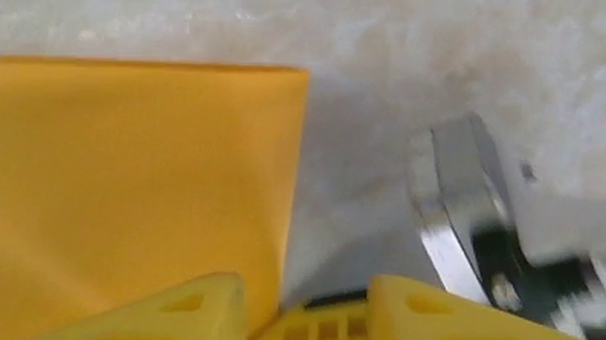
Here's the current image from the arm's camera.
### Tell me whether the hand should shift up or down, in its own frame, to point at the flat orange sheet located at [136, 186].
Down

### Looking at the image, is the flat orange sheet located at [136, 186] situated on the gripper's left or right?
Left

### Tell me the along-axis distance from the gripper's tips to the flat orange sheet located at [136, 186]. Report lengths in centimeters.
8 cm

